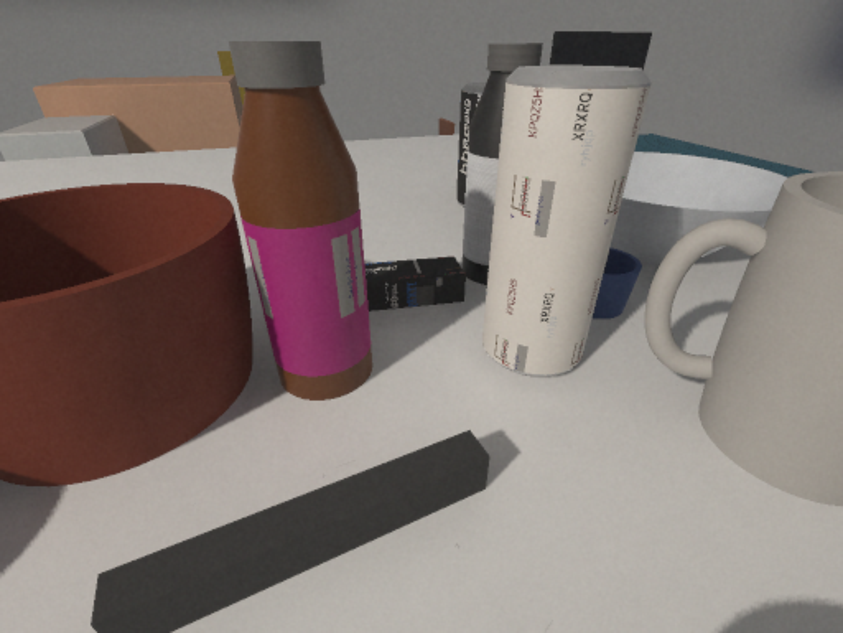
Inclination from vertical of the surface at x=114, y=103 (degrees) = 0
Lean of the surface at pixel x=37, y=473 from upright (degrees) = 11
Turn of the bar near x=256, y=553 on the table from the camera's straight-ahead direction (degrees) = 64
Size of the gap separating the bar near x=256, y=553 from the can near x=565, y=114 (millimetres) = 59
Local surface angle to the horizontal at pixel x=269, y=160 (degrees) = 69
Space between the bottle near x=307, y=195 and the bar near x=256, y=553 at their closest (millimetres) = 59
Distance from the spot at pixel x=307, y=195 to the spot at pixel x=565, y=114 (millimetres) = 95
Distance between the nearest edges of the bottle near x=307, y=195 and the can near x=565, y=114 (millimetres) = 60
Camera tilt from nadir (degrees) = 57
